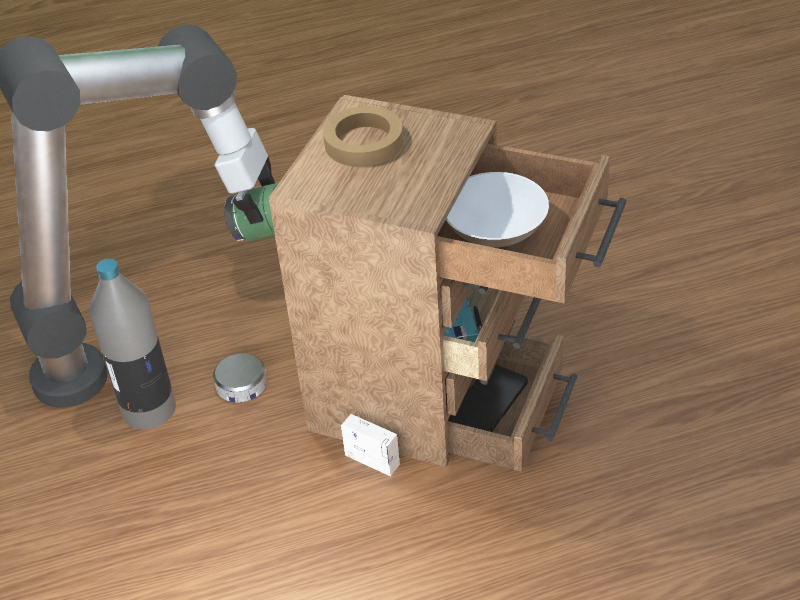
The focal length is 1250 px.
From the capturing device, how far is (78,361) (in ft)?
6.665

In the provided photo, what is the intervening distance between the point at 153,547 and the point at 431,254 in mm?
619

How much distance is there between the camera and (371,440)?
1.868 m

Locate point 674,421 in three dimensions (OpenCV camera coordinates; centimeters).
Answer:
(42.6, 18.9, 194.8)

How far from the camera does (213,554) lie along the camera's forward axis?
5.961 ft

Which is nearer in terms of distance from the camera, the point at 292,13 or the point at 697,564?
the point at 697,564

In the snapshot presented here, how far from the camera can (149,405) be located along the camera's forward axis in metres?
1.968

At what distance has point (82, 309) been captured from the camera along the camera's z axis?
221.7 cm

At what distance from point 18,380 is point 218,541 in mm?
507

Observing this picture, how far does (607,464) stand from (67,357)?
0.868 metres

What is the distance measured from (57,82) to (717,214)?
121.8 cm

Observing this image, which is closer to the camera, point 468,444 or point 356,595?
point 356,595

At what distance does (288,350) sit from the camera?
2.112m

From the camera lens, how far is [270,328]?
215.4 cm

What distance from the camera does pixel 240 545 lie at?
1.826m

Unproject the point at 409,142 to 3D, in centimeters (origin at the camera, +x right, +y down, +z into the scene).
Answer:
(1.3, -21.8, 173.8)

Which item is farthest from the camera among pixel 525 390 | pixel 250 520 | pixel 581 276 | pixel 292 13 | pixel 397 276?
pixel 292 13
